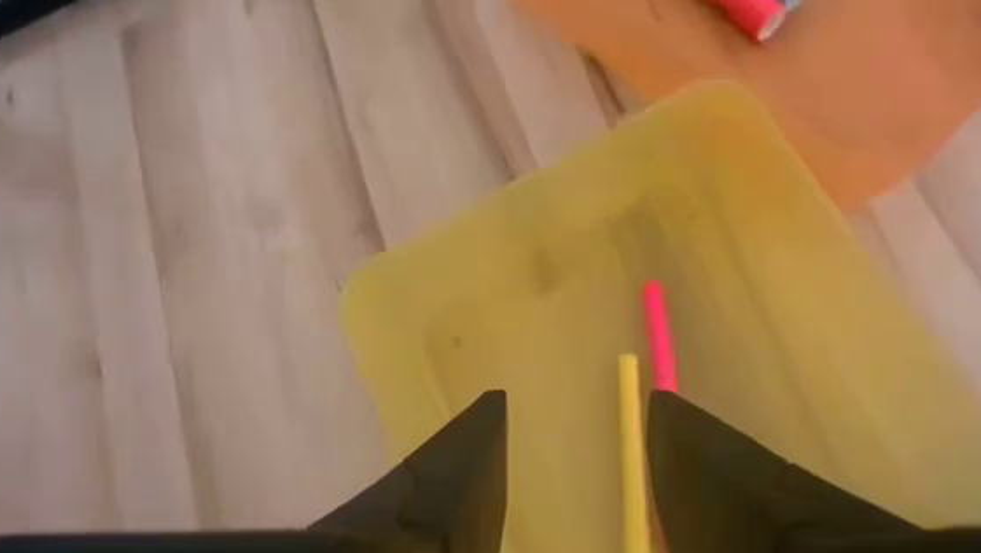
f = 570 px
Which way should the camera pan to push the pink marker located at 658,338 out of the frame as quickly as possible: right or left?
left
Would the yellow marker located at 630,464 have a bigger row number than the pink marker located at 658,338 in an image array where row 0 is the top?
yes
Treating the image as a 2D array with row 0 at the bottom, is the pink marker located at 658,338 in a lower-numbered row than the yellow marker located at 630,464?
no
